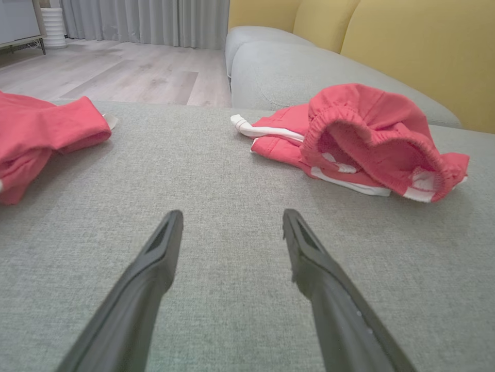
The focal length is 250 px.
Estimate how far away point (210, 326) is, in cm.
13.4
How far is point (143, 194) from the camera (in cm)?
20.3
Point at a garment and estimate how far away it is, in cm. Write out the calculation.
Pixel: (361, 142)
Edge pixels: (338, 185), (365, 85)
Apparent size = √((365 - 338)² + (185 - 85)²) = 104 px
Real size ≈ 8.3 cm
Distance = focal length × real size / apparent size = 250 × 8.3 / 104 = 20.0 cm
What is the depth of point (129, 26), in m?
3.100
